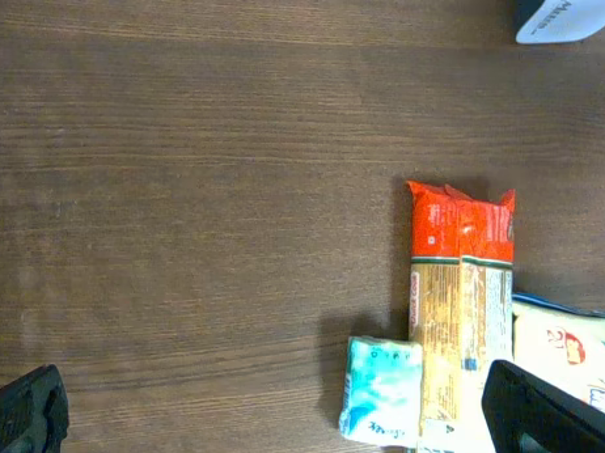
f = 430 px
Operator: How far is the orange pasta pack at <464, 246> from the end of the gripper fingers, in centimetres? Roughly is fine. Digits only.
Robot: 28
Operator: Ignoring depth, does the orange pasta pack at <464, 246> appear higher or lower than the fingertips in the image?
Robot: Higher.
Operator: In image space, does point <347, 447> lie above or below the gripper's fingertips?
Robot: Below.
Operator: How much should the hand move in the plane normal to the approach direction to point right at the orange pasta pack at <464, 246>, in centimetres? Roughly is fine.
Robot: 14 right, 8 down
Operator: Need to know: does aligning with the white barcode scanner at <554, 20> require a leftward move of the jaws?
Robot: No.
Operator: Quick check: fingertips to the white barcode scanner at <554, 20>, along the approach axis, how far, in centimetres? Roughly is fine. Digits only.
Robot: 35
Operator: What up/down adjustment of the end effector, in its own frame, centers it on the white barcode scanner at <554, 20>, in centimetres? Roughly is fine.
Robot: 8 up
